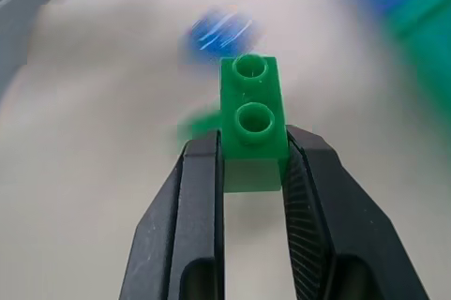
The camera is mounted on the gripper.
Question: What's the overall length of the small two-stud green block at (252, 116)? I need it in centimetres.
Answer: 3.7 cm.

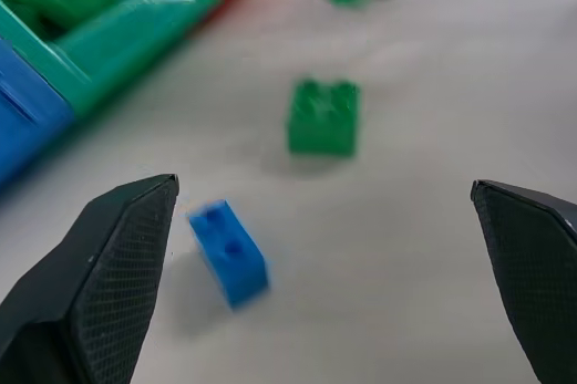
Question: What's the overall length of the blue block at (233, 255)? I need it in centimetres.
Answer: 3.6 cm.

